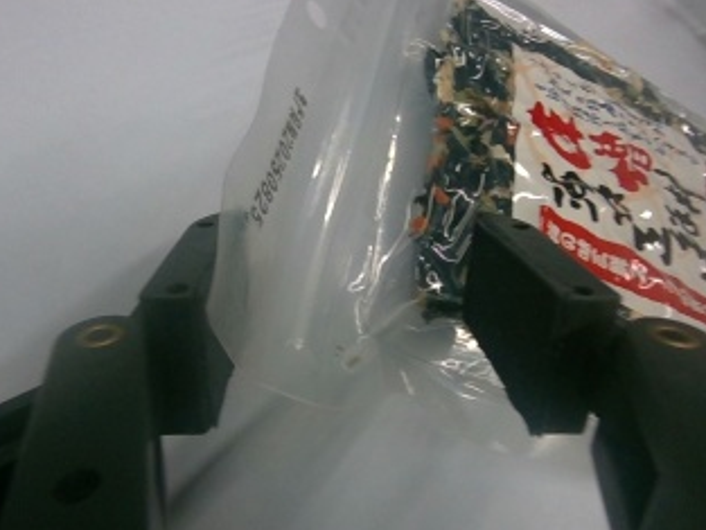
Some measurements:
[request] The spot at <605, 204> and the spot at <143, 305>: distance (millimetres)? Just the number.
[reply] 133
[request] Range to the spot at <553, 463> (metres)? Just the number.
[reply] 0.118
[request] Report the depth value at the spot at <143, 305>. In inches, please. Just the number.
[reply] 2.7
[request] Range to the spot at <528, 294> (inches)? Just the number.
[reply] 3.2
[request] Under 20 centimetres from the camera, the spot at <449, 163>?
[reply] yes
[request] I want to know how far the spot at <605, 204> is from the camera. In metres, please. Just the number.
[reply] 0.147
